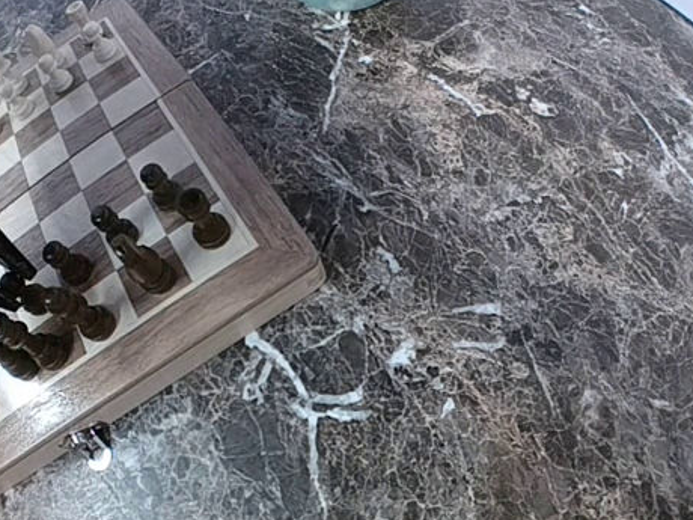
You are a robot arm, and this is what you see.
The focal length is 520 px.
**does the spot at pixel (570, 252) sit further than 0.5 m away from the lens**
no

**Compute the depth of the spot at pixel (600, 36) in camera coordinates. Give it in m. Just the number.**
0.300

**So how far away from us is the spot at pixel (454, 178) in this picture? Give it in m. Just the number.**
0.263

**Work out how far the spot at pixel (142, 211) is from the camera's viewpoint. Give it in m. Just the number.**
0.244

